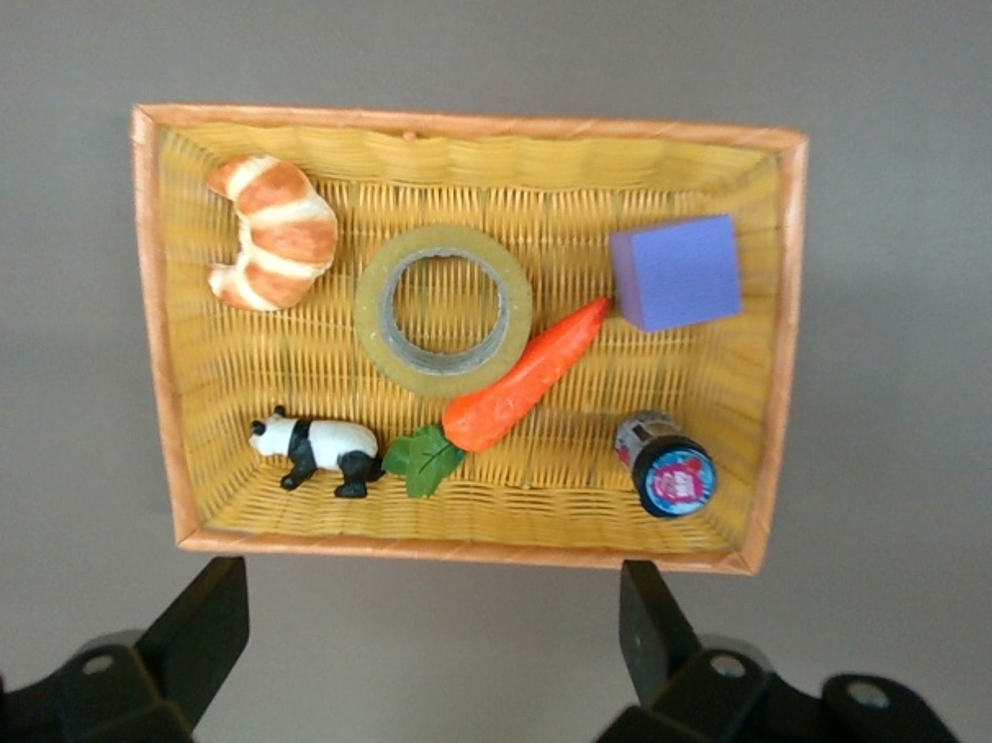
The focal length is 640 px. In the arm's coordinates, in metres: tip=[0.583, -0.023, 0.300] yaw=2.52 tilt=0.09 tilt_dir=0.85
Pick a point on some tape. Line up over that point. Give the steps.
Tape: at (444, 310)
Where the gripper would land: (461, 383)
Error right in the picture ~ -0.011 m
Error up in the picture ~ 0.043 m
Picture right, in the arm's axes = (cos(yaw), sin(yaw)) = (cos(2.52), sin(2.52)) = (-0.813, 0.582)
Picture up, in the arm's axes = (-sin(yaw), cos(yaw)) = (-0.582, -0.813)
Move = error right * picture right + error up * picture up = -0.011 * (-0.813, 0.582) + 0.043 * (-0.582, -0.813) = (-0.016, -0.041) m
Goal = tip + move = (0.583, -0.023) + (-0.016, -0.041) = (0.567, -0.064) m
Distance to move = sqrt((-0.016)**2 + (-0.041)**2) = 0.044 m
Lined up to begin with (within 0.02 m)? 0.044 >= 0.02, so no
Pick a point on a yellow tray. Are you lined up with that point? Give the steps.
Yellow tray: at (468, 130)
Where the gripper would land: (461, 383)
Error right in the picture ~ 0.009 m
Error up in the picture ~ 0.155 m
Picture right, in the arm's axes = (cos(yaw), sin(yaw)) = (cos(2.52), sin(2.52)) = (-0.813, 0.582)
Picture up, in the arm's axes = (-sin(yaw), cos(yaw)) = (-0.582, -0.813)
Move = error right * picture right + error up * picture up = 0.009 * (-0.813, 0.582) + 0.155 * (-0.582, -0.813) = (-0.098, -0.121) m
Goal = tip + move = (0.583, -0.023) + (-0.098, -0.121) = (0.485, -0.144) m
Distance to move = sqrt((-0.098)**2 + (-0.121)**2) = 0.156 m
Lined up (within 0.02 m)? 0.156 >= 0.02, so no
